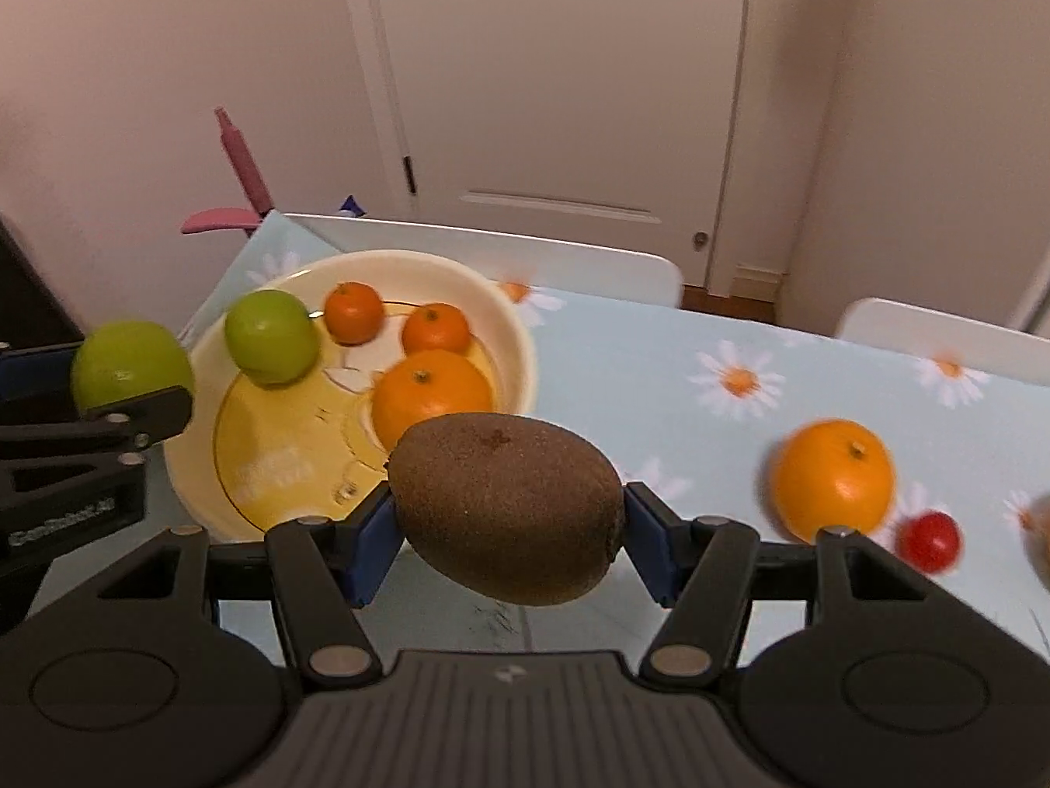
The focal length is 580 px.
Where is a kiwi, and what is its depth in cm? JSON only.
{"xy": [506, 503], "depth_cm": 11.8}
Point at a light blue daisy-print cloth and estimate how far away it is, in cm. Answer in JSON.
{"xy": [687, 402], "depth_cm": 29.5}
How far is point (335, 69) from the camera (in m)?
1.089
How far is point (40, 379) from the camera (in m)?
0.174
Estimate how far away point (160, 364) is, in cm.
18.7
